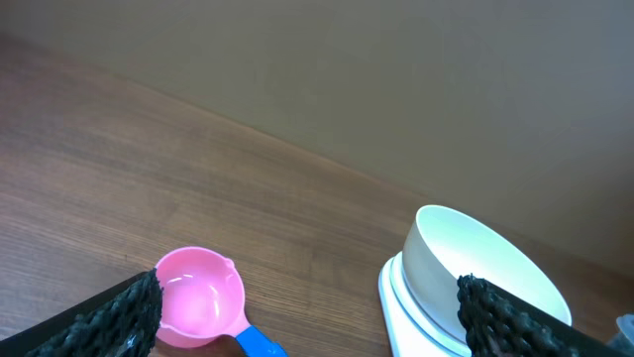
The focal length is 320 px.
What left-right shift would put the TCP in line with the scoop located at <196, 274> in centimeters? Count right as positive.
-10.2

How far must you still advance to be level with the scoop located at <196, 274> in centimeters?
13.7

